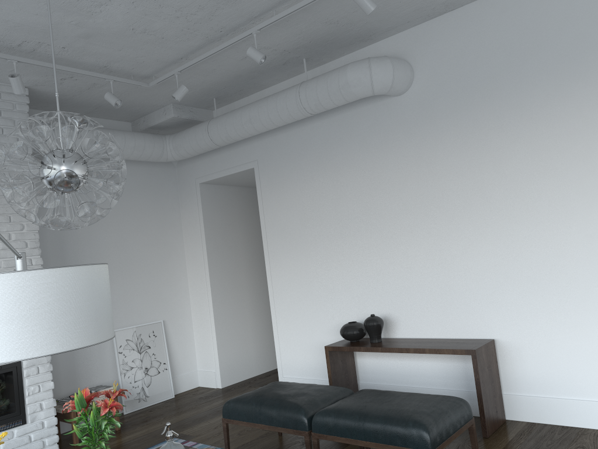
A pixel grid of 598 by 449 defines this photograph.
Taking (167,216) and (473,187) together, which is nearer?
(473,187)

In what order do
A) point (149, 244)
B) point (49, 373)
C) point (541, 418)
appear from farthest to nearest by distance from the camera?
point (149, 244) > point (49, 373) > point (541, 418)

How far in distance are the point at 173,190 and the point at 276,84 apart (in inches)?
78.0

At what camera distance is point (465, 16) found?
4078 mm

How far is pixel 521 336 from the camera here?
12.7 feet

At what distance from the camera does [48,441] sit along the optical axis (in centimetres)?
437

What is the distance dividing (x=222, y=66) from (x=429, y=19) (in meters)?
1.84

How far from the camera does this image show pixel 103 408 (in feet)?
7.44

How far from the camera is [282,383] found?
398 centimetres

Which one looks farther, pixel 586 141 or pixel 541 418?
pixel 541 418

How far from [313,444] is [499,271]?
75.0 inches

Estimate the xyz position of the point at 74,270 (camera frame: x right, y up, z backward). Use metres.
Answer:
(-0.55, -0.11, -1.27)

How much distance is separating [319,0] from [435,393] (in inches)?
127

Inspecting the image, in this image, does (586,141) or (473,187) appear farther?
(473,187)

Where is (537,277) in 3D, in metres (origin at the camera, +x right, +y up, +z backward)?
(1.75, -0.39, -3.79)

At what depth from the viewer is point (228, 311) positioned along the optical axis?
6.32 m

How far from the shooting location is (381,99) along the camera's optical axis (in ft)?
15.0

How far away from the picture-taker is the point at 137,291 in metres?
5.87

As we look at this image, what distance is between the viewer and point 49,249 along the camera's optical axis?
518cm

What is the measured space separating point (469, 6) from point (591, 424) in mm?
3196

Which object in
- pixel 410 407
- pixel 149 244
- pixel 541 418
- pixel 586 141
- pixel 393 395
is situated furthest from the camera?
pixel 149 244

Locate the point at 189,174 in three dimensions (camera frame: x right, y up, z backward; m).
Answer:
(-1.34, 0.61, -6.34)

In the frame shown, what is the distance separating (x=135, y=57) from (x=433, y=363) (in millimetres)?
3560
